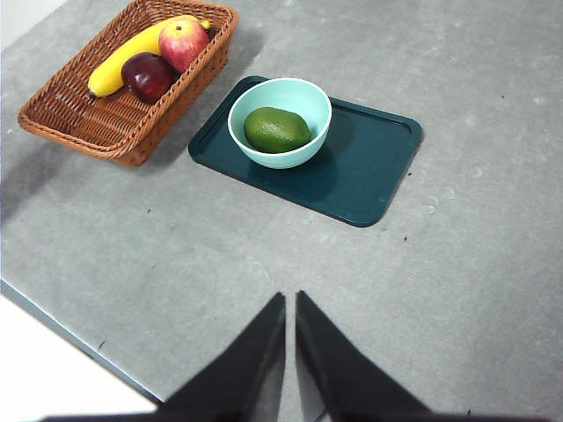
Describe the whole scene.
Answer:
A grey speckled tabletop holds a brown woven basket with a banana and two reddish round fruits in it. Beside it is a dark tray with a light teal bowl holding a green avocado. Dark gripper fingers show at the bottom edge.
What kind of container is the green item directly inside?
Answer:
Bowl
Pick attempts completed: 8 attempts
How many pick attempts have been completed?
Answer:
8 attempts
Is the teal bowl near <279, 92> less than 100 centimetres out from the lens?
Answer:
yes
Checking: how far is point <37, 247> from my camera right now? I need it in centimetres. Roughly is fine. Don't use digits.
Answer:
forty-seven centimetres
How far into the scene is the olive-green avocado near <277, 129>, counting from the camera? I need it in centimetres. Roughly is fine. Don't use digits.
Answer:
forty-five centimetres
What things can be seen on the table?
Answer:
basket, banana, two reddish fruits, tray, bowl, avocado
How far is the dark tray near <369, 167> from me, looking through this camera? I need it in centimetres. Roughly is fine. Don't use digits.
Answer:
forty-six centimetres
